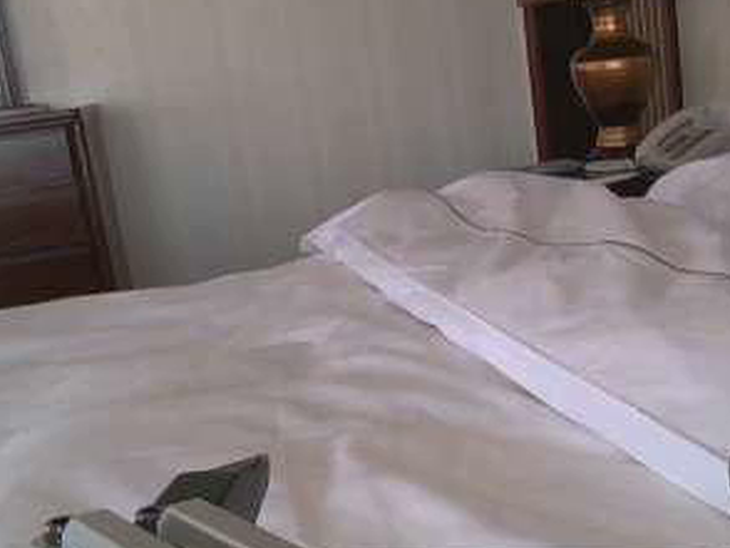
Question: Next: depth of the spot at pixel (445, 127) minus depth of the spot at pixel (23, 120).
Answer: 0.68 metres more distance.

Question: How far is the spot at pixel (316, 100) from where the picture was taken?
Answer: Approximately 3.51 metres.

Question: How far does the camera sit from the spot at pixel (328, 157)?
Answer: 3.56 metres.

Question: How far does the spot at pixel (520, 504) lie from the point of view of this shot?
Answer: The spot at pixel (520, 504) sits about 0.66 metres away.

